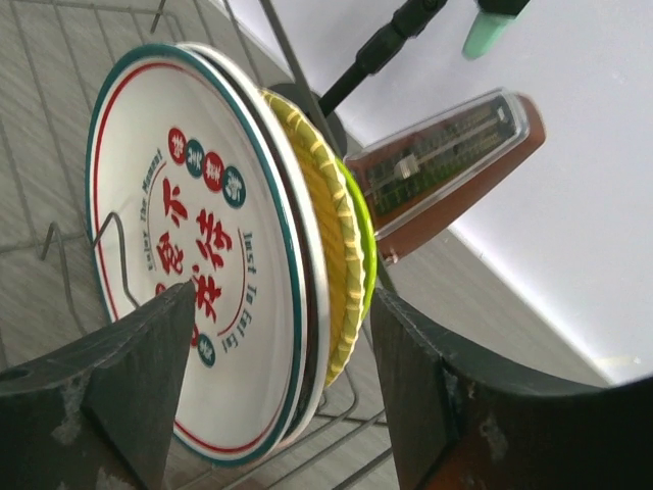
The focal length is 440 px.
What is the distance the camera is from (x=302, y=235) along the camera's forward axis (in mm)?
160

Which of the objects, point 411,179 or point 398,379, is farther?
point 411,179

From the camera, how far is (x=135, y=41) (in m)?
0.378

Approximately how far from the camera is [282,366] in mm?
174

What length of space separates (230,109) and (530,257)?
1.647 feet

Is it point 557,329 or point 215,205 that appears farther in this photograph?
point 557,329

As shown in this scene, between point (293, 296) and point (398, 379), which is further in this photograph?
point (293, 296)

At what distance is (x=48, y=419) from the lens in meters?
0.057

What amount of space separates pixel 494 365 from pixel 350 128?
0.463m

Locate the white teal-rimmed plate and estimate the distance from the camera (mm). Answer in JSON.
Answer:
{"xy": [191, 256], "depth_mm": 217}

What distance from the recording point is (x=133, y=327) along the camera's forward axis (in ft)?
0.326

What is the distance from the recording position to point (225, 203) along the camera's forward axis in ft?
0.624

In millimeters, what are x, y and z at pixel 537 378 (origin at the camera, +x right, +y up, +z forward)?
(35, -23, 78)

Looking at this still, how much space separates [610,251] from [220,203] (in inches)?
19.66

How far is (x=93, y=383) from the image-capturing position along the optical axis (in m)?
0.071

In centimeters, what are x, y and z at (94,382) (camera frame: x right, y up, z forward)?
(-3.9, -2.3, 7.1)

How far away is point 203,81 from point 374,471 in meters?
0.331

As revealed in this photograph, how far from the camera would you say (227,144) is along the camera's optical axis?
7.05 inches
